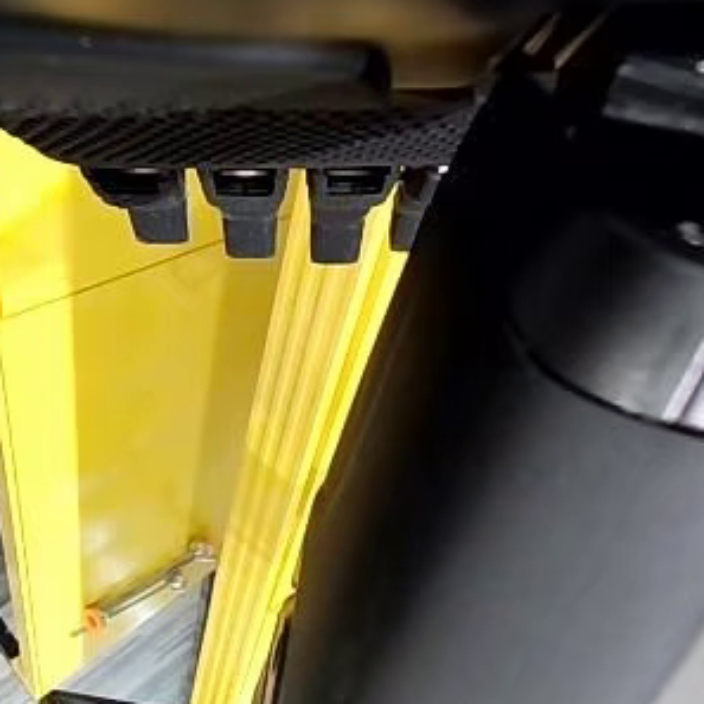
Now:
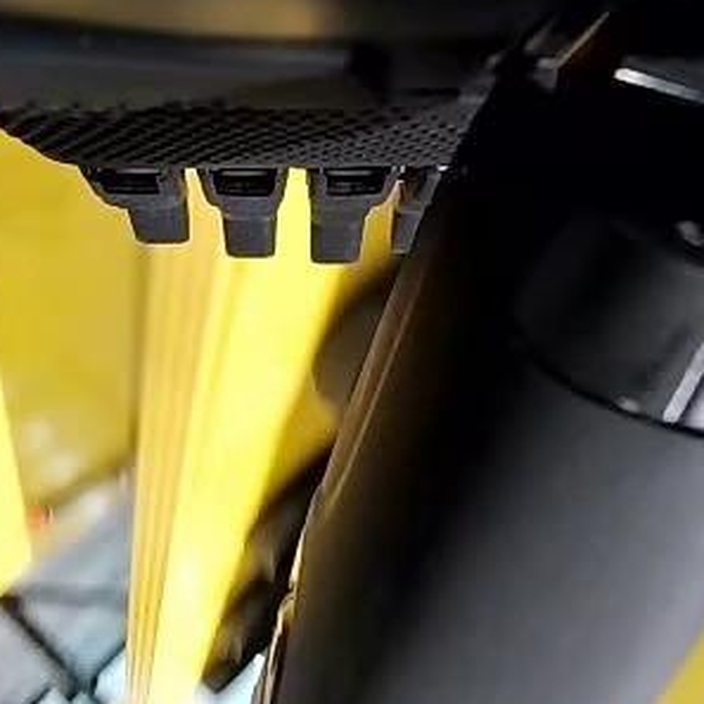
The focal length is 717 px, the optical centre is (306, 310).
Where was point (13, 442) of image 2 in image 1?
[78, 540]
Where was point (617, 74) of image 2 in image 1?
on the gripper
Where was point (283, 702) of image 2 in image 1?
on the gripper
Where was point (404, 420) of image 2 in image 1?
on the gripper
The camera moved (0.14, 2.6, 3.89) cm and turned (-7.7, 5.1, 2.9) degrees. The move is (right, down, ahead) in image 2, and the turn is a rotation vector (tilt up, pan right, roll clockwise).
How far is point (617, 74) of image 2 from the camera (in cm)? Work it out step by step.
In image 1: it moves with the camera, so can't triangulate
Depth ~ 5.4 cm
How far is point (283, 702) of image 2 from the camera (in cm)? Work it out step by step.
In image 1: it moves with the camera, so can't triangulate
Depth ~ 9.8 cm
